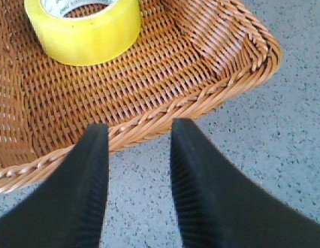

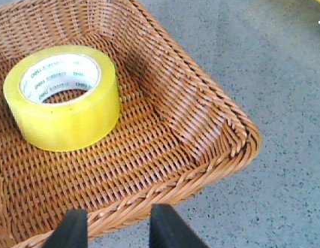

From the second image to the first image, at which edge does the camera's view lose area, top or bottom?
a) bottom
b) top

b

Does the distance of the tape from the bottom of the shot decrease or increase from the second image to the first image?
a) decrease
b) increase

b

